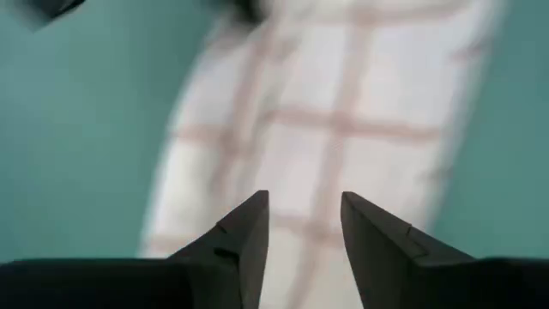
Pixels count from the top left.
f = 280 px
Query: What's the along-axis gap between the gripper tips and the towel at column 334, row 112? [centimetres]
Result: I'd say 8.2 centimeters.
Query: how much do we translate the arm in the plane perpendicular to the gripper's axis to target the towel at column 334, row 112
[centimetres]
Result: Slide 2.7 centimeters to the right and 1.9 centimeters up.
